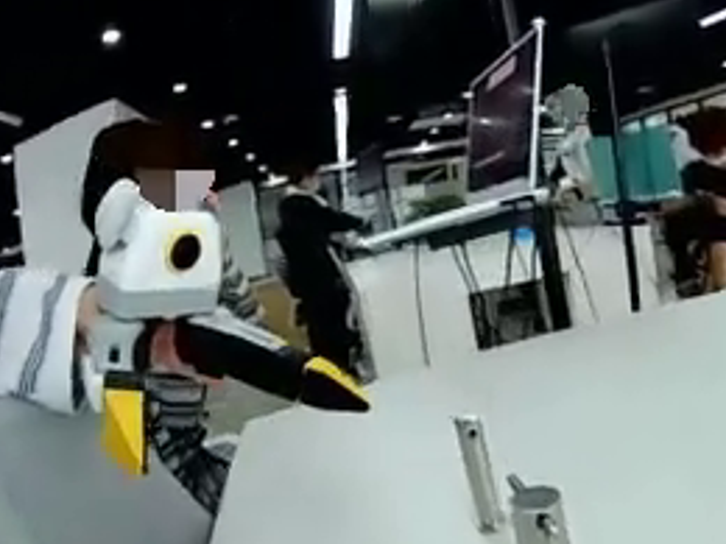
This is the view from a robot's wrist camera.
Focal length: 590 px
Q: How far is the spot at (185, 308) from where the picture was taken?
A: 37 centimetres.
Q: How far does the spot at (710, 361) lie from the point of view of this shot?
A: 46 centimetres.
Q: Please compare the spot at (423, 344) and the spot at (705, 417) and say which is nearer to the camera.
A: The spot at (705, 417).
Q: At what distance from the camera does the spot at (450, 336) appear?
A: 218 centimetres.
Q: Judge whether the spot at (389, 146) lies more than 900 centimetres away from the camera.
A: Nope.
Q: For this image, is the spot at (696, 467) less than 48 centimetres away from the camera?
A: Yep.
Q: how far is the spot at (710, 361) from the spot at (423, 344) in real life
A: 171 centimetres.
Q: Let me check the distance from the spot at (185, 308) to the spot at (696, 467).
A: 33 centimetres.
